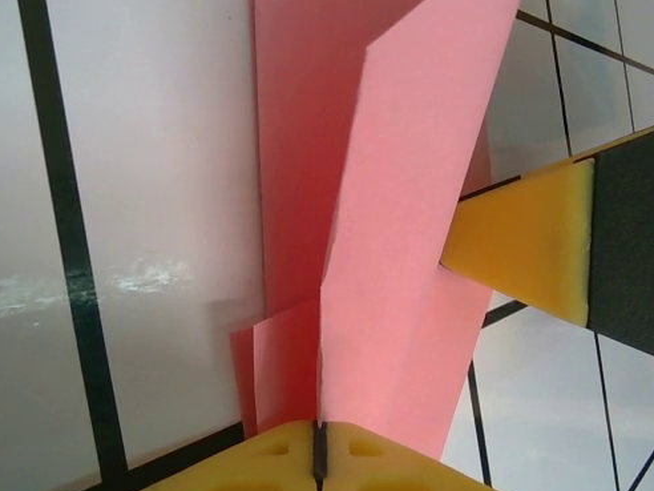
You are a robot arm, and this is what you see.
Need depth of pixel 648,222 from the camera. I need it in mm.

106 millimetres

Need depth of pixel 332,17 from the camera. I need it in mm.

93 millimetres

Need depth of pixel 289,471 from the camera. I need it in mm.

72 millimetres

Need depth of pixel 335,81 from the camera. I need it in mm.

90 millimetres

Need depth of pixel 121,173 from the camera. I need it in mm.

80 millimetres

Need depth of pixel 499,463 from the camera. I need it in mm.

152 millimetres

